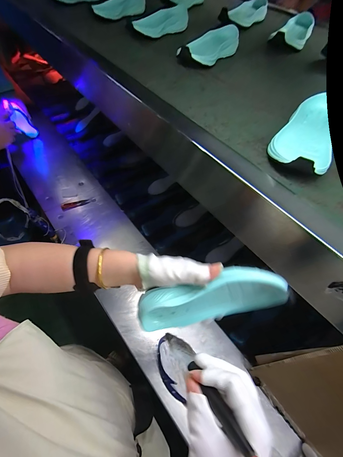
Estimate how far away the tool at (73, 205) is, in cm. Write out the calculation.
Opposite edges: (60, 207), (90, 201)
Actual size parallel to the image plane ≈ 10.9 cm
Apparent size = √((90 - 60)² + (207 - 201)²) = 31 px
Focal length ≈ 220 px
Distance = focal length × actual size / apparent size = 220 × 10.9 / 31 = 77.4 cm
